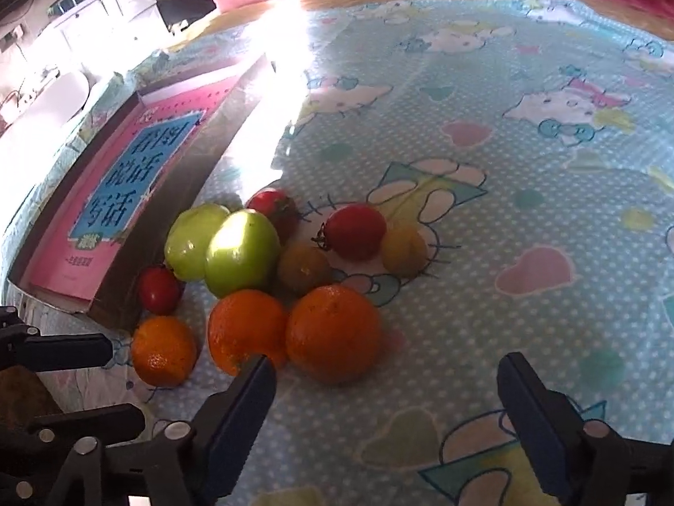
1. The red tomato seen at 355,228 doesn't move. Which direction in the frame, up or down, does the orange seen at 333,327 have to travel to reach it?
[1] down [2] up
2
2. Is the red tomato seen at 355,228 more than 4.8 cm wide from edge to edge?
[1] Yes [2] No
2
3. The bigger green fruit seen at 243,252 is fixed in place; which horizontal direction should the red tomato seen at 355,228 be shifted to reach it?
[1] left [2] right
1
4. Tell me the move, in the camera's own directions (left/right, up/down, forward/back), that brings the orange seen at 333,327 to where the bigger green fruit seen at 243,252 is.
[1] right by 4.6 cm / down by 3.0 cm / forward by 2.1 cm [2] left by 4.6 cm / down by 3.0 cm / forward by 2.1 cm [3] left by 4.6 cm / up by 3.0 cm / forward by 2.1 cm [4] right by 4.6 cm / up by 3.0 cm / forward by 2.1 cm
3
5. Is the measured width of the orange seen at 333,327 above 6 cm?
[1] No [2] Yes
1
